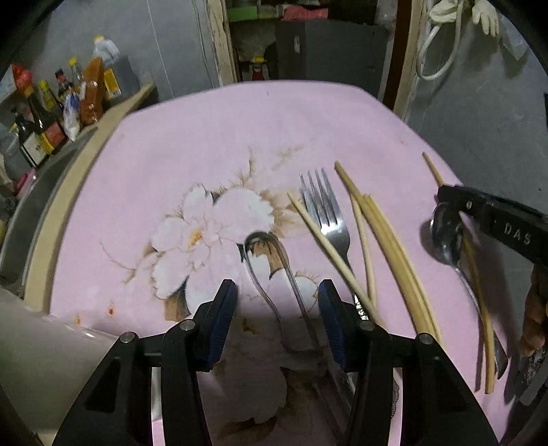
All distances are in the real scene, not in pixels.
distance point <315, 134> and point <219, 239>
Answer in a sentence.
Point <219, 239> lies at a distance from point <315, 134> of about 15.0cm.

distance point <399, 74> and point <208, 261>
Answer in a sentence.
Point <208, 261> lies at a distance from point <399, 74> of about 98.9cm.

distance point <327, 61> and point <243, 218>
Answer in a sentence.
Point <243, 218> lies at a distance from point <327, 61> of about 106.3cm.

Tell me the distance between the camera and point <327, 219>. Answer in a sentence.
The estimated depth of point <327, 219> from the camera is 15.1cm.

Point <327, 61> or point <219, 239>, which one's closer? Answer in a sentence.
Comparing how far point <219, 239> and point <327, 61> are from the camera, the nearer is point <219, 239>.

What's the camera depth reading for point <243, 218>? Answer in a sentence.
The range from the camera to point <243, 218> is 15.3cm.

